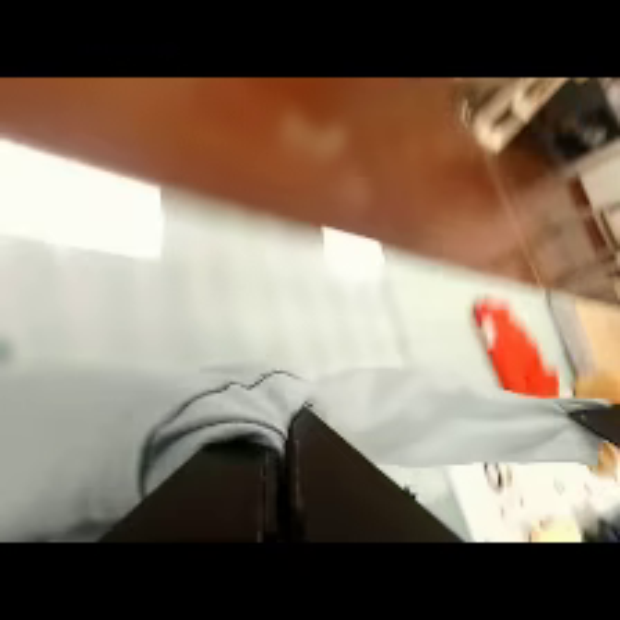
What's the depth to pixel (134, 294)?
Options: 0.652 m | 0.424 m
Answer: 0.652 m
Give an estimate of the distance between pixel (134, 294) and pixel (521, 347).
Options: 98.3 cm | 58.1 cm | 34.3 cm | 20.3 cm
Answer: 98.3 cm
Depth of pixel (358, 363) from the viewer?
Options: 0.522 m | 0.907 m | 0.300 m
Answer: 0.907 m
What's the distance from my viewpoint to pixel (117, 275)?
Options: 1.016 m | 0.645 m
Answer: 0.645 m
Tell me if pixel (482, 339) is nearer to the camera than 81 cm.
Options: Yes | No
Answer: No
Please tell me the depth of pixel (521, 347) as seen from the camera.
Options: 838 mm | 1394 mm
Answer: 1394 mm
